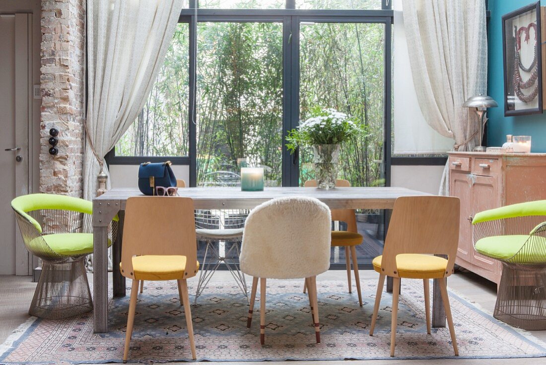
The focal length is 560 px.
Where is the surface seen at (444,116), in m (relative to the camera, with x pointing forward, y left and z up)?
(5.11, -1.58, 0.60)

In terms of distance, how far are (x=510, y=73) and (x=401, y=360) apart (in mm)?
2822

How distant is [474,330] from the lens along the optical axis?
3367 millimetres

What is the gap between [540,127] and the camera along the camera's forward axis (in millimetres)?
4387

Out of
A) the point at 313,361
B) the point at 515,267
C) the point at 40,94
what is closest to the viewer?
the point at 313,361

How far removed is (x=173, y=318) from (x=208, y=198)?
0.88 m

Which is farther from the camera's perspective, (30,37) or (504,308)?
(30,37)

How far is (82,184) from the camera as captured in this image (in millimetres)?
4906

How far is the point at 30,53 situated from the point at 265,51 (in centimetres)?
202

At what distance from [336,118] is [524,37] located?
1862mm

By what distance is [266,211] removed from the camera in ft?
9.44

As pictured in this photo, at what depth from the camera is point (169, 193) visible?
11.2 feet

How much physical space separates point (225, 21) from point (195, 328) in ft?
9.47

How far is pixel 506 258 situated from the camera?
338cm

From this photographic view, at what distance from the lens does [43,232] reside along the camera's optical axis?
14.3ft

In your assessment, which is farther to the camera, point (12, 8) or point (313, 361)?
point (12, 8)

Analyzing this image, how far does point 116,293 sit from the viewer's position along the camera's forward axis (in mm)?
4027

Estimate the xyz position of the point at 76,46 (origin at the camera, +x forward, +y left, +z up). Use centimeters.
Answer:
(468, 165, 113)

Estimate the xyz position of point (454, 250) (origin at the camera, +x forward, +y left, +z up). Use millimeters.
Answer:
(2975, -971, -362)

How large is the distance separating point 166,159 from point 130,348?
2.39 metres

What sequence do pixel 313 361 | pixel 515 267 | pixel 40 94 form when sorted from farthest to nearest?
1. pixel 40 94
2. pixel 515 267
3. pixel 313 361

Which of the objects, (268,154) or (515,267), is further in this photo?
(268,154)

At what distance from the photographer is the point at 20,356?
9.51 ft
